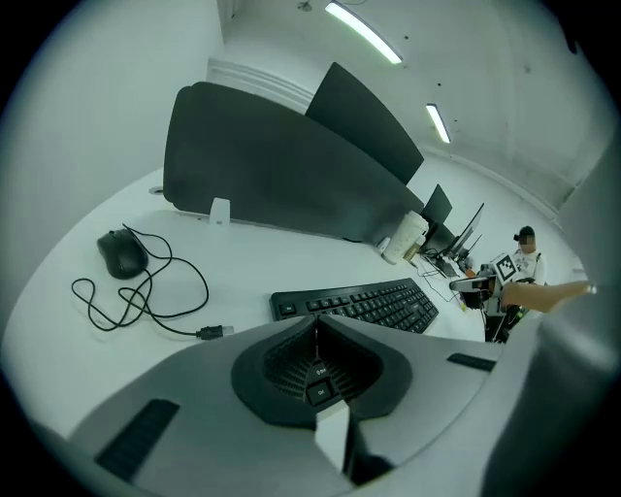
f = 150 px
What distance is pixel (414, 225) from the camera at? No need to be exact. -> 42 centimetres.
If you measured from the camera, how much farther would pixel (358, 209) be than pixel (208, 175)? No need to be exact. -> 19 centimetres.
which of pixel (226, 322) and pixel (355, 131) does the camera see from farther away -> Pixel (355, 131).
